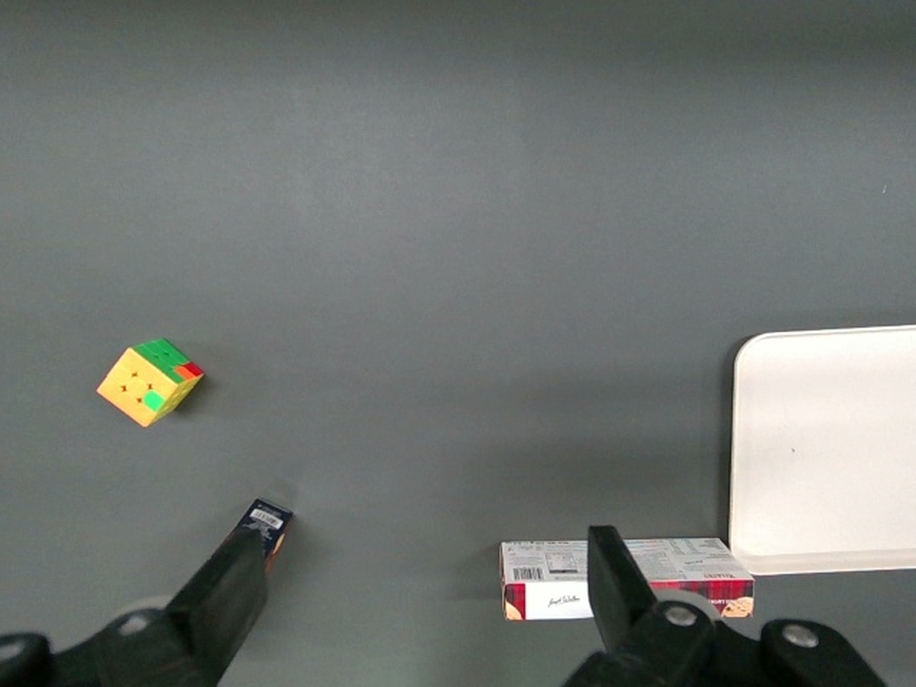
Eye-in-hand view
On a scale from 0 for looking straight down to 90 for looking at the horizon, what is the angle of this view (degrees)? 9
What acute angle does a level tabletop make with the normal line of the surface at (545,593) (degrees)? 88
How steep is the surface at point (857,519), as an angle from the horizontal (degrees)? 1
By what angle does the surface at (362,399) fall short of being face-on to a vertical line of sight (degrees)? 0
